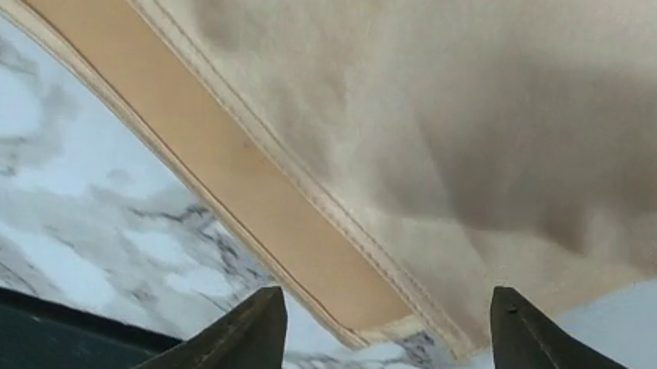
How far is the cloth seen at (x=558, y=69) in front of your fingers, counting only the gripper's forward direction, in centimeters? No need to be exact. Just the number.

4

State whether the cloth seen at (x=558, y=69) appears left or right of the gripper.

right

